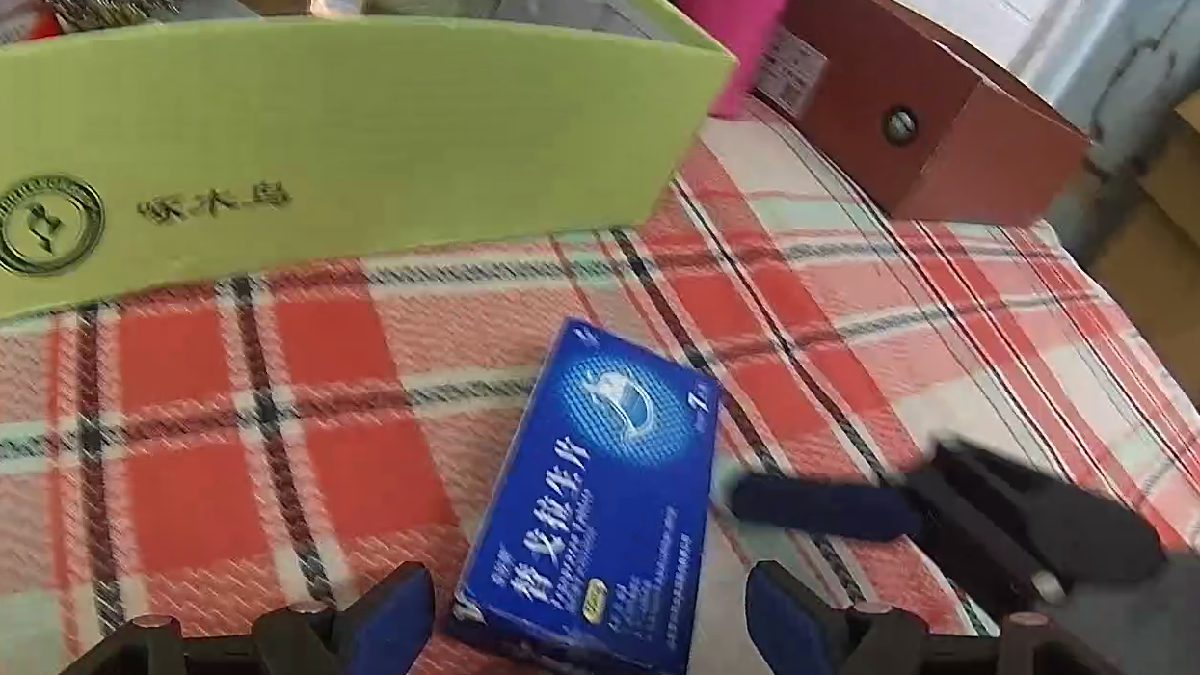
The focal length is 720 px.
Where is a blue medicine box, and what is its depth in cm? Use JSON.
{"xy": [600, 510], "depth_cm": 17.5}
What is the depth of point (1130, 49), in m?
0.712
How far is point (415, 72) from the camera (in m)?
0.178
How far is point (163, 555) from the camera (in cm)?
14.3
